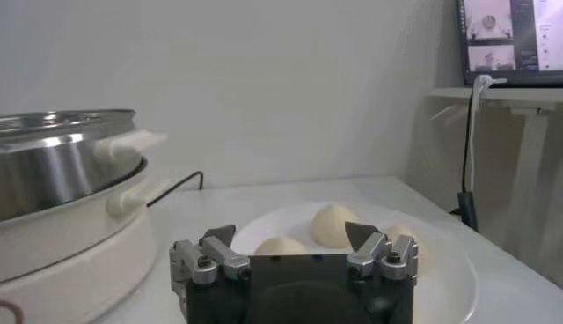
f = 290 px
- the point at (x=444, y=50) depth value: 782 millimetres
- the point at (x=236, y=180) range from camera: 777 millimetres
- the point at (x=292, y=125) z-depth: 762 millimetres
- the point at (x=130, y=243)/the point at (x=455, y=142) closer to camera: the point at (x=130, y=243)
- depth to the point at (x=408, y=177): 873 millimetres
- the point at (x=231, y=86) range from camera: 702 millimetres
